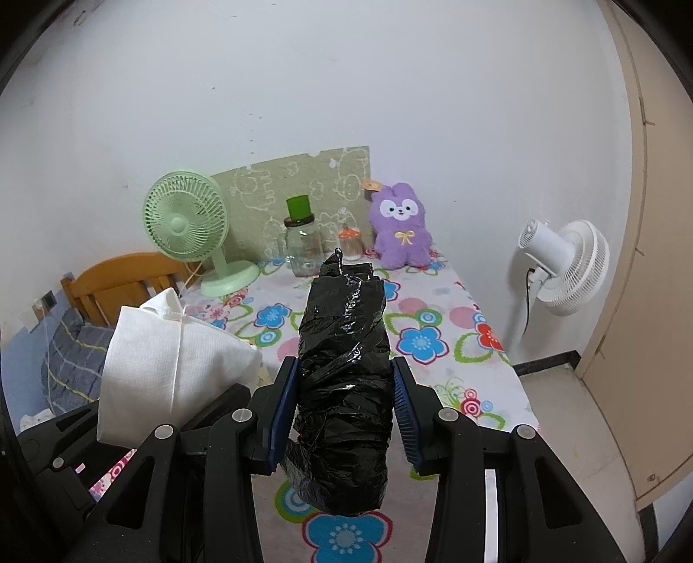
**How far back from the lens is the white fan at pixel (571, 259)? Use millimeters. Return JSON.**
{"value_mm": 504}

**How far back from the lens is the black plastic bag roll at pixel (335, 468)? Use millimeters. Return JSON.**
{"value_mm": 72}

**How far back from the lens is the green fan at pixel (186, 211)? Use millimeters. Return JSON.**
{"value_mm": 456}

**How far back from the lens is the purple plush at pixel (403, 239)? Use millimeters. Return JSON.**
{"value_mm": 576}

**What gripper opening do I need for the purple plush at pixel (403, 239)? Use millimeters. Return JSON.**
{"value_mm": 118}

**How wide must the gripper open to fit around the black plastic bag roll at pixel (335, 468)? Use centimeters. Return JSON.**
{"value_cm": 3.7}

